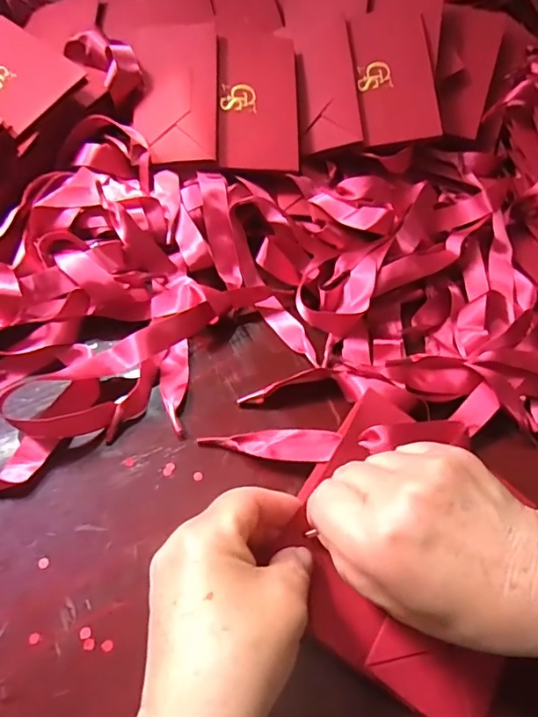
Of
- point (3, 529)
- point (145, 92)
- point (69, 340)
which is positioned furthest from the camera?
point (145, 92)

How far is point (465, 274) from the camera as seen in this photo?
433mm

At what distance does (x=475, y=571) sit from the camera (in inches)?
7.96

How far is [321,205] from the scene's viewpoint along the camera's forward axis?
17.17 inches

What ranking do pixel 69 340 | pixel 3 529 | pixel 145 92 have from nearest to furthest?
pixel 3 529 → pixel 69 340 → pixel 145 92

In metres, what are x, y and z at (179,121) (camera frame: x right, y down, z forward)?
(-0.075, -0.200, 0.432)

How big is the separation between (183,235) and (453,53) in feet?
1.107

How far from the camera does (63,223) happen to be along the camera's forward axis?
0.390 meters

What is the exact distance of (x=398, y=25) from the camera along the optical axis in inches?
19.23

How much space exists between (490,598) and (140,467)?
8.05 inches

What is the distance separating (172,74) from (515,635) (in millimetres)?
472

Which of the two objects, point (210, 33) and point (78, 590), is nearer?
point (78, 590)

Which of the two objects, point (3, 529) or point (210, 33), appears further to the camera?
point (210, 33)

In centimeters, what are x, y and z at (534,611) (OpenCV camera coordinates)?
(10.4, 9.9, 19.9)

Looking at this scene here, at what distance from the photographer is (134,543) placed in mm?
291

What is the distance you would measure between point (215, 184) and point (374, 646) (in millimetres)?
340

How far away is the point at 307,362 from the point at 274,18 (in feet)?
1.314

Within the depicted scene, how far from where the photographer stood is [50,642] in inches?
10.17

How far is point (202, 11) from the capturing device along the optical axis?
53.1cm

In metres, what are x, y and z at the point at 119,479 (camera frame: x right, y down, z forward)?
(-0.091, 0.074, 0.311)

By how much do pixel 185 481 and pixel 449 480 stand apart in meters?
0.163

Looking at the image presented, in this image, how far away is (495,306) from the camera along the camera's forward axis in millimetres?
409

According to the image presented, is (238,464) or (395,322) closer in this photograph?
(238,464)
